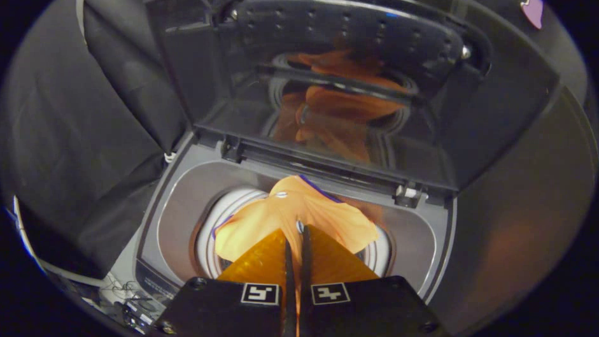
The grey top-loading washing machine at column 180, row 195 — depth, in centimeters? 23.5 centimeters
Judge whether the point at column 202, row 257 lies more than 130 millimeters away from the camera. Yes
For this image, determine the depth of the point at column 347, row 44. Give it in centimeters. 11.0 centimeters
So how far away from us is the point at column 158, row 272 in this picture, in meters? 0.171 meters
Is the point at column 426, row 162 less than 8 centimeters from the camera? No
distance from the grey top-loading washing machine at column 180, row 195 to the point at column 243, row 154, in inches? 4.2 inches
